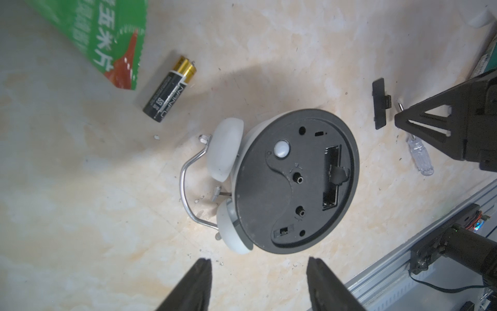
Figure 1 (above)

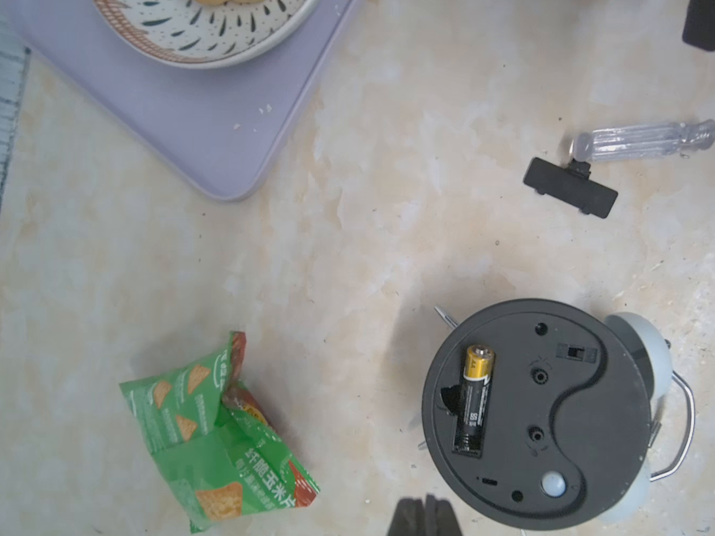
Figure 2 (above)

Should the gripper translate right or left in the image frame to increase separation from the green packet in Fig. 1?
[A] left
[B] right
[B] right
